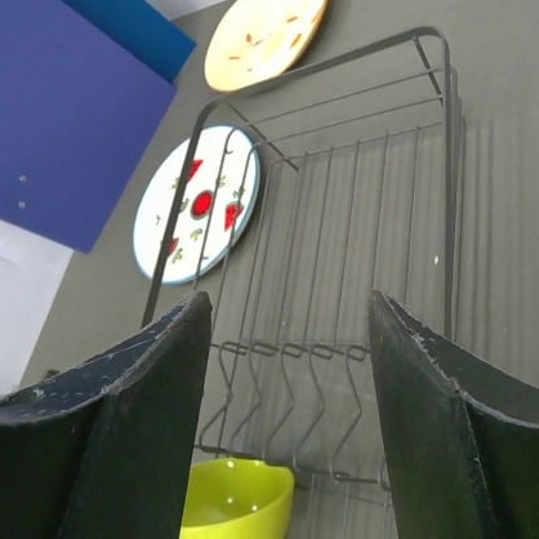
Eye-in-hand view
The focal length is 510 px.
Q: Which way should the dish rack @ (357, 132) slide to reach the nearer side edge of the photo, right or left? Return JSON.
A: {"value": "right"}
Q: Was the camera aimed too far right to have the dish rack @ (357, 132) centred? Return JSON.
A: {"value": "no"}
